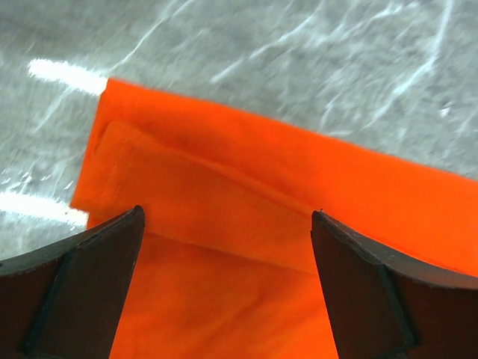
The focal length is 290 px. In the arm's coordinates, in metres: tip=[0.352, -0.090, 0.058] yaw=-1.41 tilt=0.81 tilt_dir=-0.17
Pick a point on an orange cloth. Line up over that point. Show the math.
Orange cloth: at (229, 182)
Where the gripper would land: (210, 203)
Error right in the image: about 0.012 m
Error up in the image: about 0.012 m
Image right, in the arm's axes = (cos(yaw), sin(yaw)) = (cos(-1.41), sin(-1.41)) = (0.160, -0.987)
Image up, in the arm's axes = (-sin(yaw), cos(yaw)) = (0.987, 0.160)
Move = error right * image right + error up * image up = 0.012 * (0.160, -0.987) + 0.012 * (0.987, 0.160) = (0.014, -0.010) m
Goal = tip + move = (0.352, -0.090) + (0.014, -0.010) = (0.366, -0.100) m
Distance to move = sqrt(0.014^2 + (-0.010)^2) = 0.017 m
Lined up before the move (within 0.02 m)? 0.017 < 0.02, so yes
